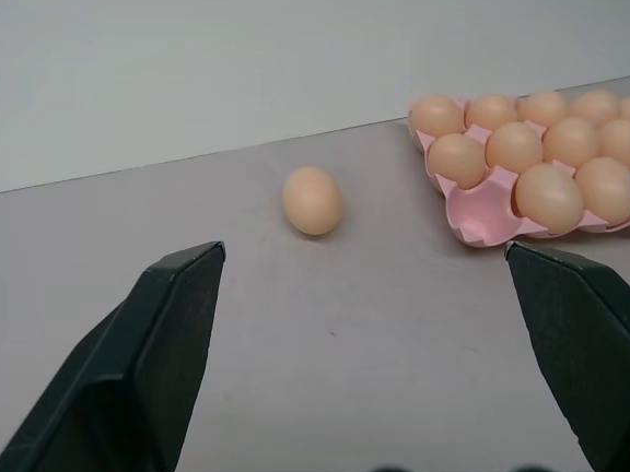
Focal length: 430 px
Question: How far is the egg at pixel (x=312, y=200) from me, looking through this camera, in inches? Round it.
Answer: That's 11 in.

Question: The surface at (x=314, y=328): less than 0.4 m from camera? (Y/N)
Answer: Y

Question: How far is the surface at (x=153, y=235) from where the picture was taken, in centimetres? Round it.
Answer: 29 cm.

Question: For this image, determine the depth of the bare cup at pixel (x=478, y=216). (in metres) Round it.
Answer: About 0.30 m from the camera.

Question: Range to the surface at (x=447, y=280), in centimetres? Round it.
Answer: Its depth is about 28 cm.

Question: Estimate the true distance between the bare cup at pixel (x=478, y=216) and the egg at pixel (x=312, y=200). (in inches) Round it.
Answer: 5 in

